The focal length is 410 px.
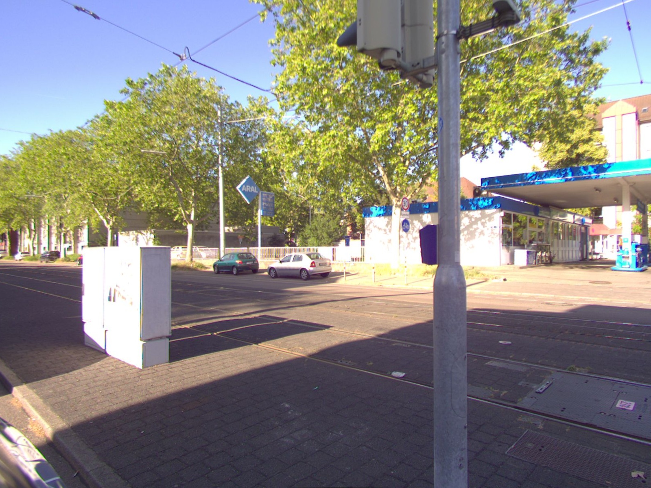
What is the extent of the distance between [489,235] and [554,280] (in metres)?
6.33

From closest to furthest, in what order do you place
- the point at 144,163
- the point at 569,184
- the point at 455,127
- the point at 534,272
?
the point at 455,127 → the point at 534,272 → the point at 569,184 → the point at 144,163

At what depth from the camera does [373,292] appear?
13.9 m

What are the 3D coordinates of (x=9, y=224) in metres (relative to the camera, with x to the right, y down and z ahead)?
(-52.41, -3.10, 69.55)

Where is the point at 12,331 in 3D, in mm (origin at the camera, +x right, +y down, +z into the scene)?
(-5454, 1486, 7316)

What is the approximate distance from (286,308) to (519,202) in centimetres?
2037

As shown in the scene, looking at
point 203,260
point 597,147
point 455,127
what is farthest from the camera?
point 597,147

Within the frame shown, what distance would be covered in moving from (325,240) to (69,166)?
83.0 ft

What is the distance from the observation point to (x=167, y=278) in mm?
4920

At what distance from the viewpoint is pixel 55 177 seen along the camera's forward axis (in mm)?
39593

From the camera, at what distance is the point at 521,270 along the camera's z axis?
20.5 metres

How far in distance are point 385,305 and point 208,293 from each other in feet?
21.0

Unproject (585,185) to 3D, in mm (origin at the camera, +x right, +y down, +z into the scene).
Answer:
(14113, -3092, 21491)

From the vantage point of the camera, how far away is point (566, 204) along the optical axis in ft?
99.5

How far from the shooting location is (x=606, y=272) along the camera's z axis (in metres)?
20.0

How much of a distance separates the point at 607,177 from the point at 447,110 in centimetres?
2129

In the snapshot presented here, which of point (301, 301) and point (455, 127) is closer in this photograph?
point (455, 127)

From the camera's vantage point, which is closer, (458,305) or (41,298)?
(458,305)

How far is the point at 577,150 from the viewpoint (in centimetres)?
4776

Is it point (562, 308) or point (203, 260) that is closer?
point (562, 308)

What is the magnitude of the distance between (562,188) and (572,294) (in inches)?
460

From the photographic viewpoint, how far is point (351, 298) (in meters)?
11.3

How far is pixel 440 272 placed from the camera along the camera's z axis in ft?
63.9
